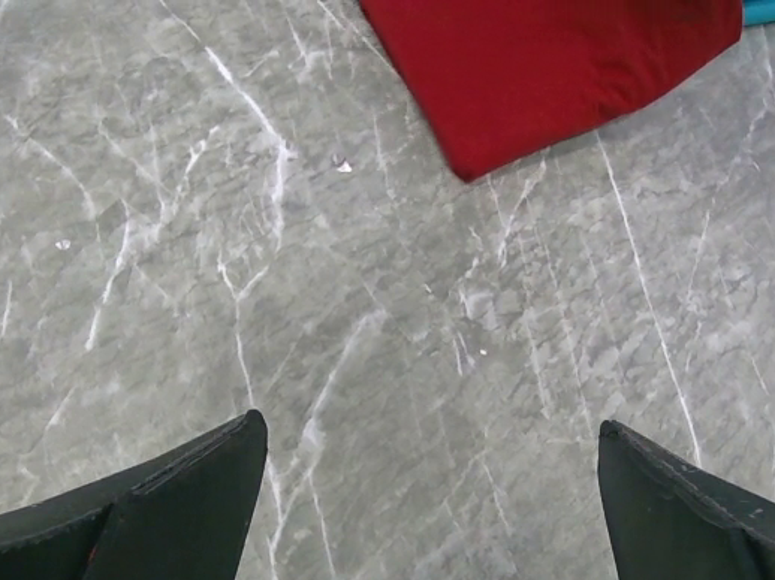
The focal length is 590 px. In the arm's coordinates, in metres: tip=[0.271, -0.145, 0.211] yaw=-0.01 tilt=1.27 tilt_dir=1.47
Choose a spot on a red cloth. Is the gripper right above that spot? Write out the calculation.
Red cloth: pixel (509, 78)
Where the gripper would land: (348, 519)
Gap right in the image ≈ 0.093 m
Gap up in the image ≈ 0.326 m
Image right, in the arm's axes = (cos(yaw), sin(yaw)) = (cos(-0.01), sin(-0.01)) = (1.000, -0.010)
Image up, in the arm's axes = (-sin(yaw), cos(yaw)) = (0.010, 1.000)
Move = gap right × image right + gap up × image up = 0.093 × (1.000, -0.010) + 0.326 × (0.010, 1.000) = (0.096, 0.325) m
Goal = tip + move = (0.271, -0.145) + (0.096, 0.325) = (0.367, 0.180) m
Length of the move = √(0.096² + 0.325²) = 0.339 m
Lined up (within 0.02 m)? 0.339 ≥ 0.02, so no
